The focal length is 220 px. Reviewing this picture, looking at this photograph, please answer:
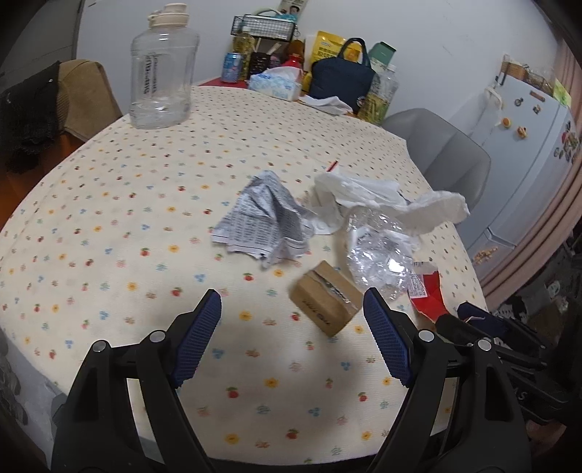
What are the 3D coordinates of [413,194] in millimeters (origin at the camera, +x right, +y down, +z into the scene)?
(224, -70, 360)

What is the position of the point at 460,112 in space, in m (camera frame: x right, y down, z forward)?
(0.964, -0.687, 0.856)

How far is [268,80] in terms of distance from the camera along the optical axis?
518mm

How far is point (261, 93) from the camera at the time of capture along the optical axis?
1.786 ft

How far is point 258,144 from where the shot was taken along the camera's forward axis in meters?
0.32

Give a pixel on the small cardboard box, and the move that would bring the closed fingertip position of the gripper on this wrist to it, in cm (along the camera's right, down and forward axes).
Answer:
(327, 302), offset (2.5, 1.1, 1.2)

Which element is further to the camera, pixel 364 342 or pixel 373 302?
pixel 364 342

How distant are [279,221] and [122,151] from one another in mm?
266

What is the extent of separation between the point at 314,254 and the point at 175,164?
0.20m

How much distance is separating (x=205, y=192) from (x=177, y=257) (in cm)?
8.6

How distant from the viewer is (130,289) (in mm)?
131

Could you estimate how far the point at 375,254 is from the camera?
18.8 centimetres

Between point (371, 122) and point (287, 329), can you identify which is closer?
point (287, 329)

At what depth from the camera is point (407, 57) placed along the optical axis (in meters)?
0.72

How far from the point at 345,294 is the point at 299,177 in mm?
180

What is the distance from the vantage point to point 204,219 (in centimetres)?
19.6

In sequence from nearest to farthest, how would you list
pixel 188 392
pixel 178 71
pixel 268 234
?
pixel 188 392, pixel 268 234, pixel 178 71

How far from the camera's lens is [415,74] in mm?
782

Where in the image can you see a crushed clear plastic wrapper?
[378, 251]
